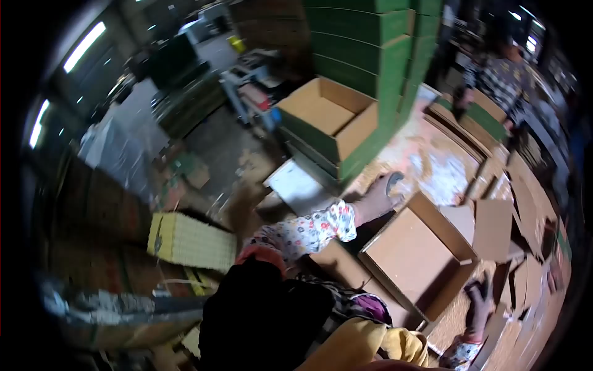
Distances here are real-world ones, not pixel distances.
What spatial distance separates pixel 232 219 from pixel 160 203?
23.46 inches

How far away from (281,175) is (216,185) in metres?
1.139

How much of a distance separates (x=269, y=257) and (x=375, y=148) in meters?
0.624

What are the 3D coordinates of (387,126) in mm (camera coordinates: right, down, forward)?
(308, -246, 684)

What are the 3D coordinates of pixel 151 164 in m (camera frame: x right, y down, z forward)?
(-1.875, -0.289, 1.640)

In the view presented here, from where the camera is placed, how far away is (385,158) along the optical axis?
0.793 metres

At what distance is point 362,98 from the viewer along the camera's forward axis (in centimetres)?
53.8

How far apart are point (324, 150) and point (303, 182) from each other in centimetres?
29.0

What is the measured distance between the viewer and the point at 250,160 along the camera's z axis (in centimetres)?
166.8

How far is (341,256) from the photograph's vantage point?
1.761ft

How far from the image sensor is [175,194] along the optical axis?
114.0 centimetres

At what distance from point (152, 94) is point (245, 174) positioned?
203.9 cm

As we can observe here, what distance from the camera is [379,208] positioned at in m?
0.350

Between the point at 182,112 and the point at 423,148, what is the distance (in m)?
2.260

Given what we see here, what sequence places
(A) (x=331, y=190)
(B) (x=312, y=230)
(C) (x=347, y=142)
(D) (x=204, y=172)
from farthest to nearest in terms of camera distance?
(D) (x=204, y=172) > (A) (x=331, y=190) > (C) (x=347, y=142) > (B) (x=312, y=230)

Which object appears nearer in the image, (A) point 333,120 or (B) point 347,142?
(B) point 347,142

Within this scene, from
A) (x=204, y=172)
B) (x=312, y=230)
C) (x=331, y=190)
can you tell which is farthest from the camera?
(x=204, y=172)

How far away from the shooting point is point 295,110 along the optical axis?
570 millimetres

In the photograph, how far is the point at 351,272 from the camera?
51.5 centimetres

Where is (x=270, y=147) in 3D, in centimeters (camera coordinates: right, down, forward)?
(-34.6, -35.3, 158.2)

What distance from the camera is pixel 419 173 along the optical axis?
74.8 cm
